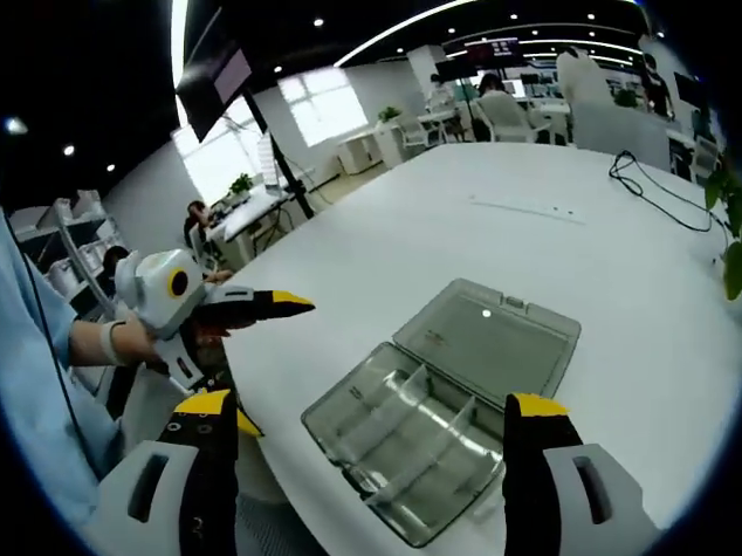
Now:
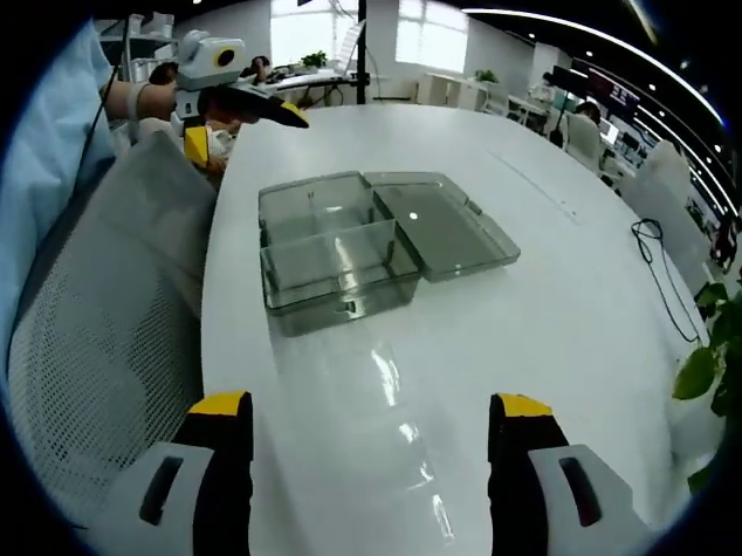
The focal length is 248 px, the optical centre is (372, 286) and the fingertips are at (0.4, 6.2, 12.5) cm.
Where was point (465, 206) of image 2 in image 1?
[502, 304]
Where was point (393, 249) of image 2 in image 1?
[477, 412]
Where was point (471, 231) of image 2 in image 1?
[523, 328]
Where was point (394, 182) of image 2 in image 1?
[422, 323]
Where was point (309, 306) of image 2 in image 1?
[448, 525]
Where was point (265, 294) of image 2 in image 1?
[404, 539]
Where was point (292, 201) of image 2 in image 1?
[347, 415]
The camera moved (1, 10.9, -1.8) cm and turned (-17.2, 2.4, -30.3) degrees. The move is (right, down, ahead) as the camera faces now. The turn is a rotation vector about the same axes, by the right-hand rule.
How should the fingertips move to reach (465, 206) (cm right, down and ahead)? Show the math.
Match in image 1: (502, 304)
Lens distortion: too large to triangulate
Estimated depth ≈ 26.4 cm
Right of the camera ≈ 10.8 cm
Down from the camera ≈ -9.3 cm
From the fingertips = (right, down, depth) − fingertips = (10.8, -9.3, 26.4) − (0.4, 6.2, 12.5) = (10.4, -15.5, 13.9) cm
Would closing now pinch that exact spot? no
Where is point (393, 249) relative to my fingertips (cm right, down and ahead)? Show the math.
Match in image 1: (477, 412)
Lens distortion: too large to triangulate
Estimated depth ≈ 21.9 cm
Right of the camera = (x − centre x) × depth / focal length = (393 − 372) × 21.9 / 248 = 1.9 cm
Down from the camera = (y − centre y) × depth / focal length = (249 − 286) × 21.9 / 248 = -3.3 cm
From the fingertips = (right, down, depth) − fingertips = (1.9, -3.3, 21.9) − (0.4, 6.2, 12.5) = (1.5, -9.5, 9.4) cm
Would closing now pinch that exact spot? no
